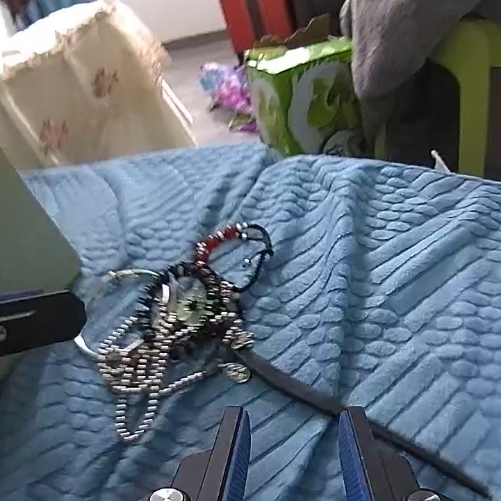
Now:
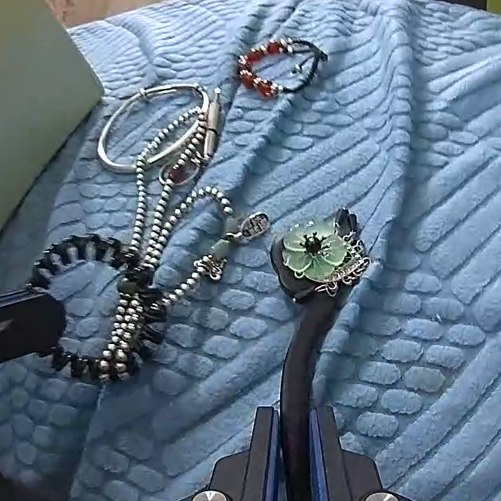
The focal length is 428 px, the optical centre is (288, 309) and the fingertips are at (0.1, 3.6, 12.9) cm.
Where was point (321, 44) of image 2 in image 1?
[272, 230]
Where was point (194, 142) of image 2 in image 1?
[155, 335]
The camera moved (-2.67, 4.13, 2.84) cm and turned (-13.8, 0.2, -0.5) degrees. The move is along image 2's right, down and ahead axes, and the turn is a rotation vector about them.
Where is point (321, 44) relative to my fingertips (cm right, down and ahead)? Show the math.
Same point in image 1: (272, 230)
Lens distortion: too large to triangulate
Estimated depth ≈ 20.4 cm
Right of the camera ≈ 1.8 cm
Down from the camera ≈ -14.7 cm
From the fingertips = (right, down, depth) - fingertips = (1.8, -14.7, 20.4) - (0.1, 3.6, 12.9) = (1.7, -18.3, 7.5) cm
Between the fingers? no
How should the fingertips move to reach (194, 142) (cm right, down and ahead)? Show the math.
Same point in image 1: (155, 335)
Lens distortion: too large to triangulate
Estimated depth ≈ 18.5 cm
Right of the camera ≈ -4.4 cm
Down from the camera ≈ -7.7 cm
From the fingertips = (right, down, depth) - fingertips = (-4.4, -7.7, 18.5) - (0.1, 3.6, 12.9) = (-4.5, -11.3, 5.6) cm
Between the fingers? no
